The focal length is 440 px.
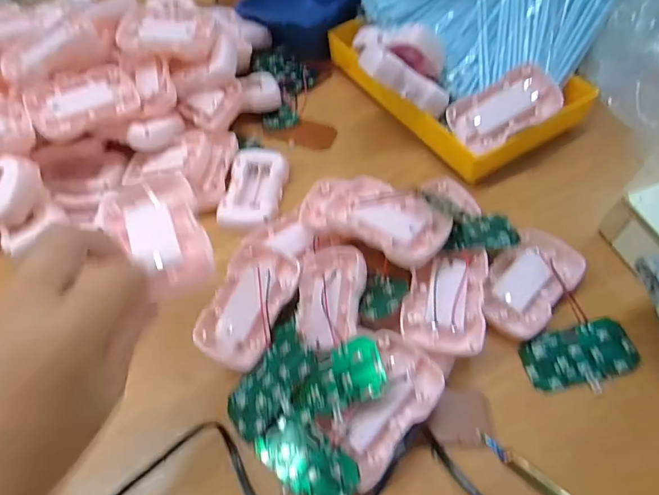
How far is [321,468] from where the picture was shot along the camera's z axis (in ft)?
0.865

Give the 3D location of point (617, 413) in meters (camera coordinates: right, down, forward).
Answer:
(0.191, 0.110, 0.289)

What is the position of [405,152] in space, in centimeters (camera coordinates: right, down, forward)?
(7.4, -9.3, 42.7)

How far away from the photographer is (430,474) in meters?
0.275

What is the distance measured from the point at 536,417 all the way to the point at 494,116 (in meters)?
0.245

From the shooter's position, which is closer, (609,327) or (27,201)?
(609,327)

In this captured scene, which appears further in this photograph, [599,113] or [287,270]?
[599,113]

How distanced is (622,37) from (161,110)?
1.469 feet

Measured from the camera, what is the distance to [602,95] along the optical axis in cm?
41.6

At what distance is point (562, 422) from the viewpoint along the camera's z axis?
0.288 metres

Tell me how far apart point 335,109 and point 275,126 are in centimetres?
6.8

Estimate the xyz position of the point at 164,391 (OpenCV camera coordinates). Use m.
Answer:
(-0.120, 0.105, 0.317)

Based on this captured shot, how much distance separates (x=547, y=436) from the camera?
28.4 centimetres

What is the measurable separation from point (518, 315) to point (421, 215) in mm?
102

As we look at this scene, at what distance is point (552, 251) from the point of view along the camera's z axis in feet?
1.129

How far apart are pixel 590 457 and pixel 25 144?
485 mm

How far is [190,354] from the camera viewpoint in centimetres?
32.8

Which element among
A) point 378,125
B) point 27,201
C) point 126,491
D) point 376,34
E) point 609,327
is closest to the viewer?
point 126,491

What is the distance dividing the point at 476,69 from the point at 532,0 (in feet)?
0.251

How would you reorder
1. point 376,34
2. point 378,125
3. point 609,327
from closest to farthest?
point 609,327, point 376,34, point 378,125

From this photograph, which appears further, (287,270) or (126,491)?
(287,270)

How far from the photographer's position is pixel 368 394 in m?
0.261

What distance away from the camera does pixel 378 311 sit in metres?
0.295
